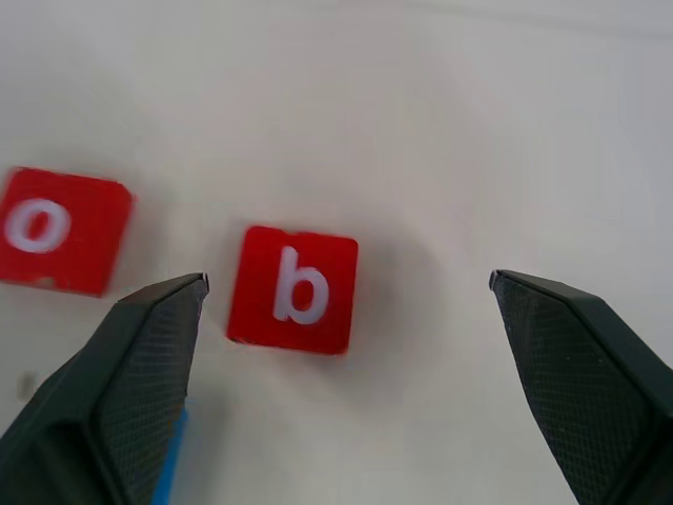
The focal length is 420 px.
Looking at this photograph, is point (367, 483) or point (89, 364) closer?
point (89, 364)

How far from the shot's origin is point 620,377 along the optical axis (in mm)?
61

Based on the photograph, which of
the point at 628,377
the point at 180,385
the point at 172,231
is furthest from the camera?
the point at 172,231

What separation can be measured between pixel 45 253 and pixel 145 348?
58mm

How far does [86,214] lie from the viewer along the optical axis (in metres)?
0.11

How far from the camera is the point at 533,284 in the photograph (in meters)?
0.09

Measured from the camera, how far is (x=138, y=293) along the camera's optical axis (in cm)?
8.5

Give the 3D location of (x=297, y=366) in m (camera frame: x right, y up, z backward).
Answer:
(-0.009, -0.032, -0.116)

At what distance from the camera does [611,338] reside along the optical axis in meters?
0.07

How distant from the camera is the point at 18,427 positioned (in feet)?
0.18

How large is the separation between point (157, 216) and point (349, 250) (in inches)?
2.30

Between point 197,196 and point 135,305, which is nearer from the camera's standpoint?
point 135,305

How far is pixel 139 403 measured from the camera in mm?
66

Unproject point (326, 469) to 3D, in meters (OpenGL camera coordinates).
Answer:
(-0.001, -0.058, -0.109)

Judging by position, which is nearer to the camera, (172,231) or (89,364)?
(89,364)

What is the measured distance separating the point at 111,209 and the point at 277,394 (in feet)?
0.22

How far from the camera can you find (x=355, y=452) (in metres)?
0.11

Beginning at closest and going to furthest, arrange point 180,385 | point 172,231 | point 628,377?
point 628,377, point 180,385, point 172,231

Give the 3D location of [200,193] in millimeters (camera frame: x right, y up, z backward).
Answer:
(-40, 18, -127)

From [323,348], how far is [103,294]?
0.06 m

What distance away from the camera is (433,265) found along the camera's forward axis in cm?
12.7

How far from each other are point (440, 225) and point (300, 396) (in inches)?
2.63

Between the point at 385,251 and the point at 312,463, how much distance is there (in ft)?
0.21
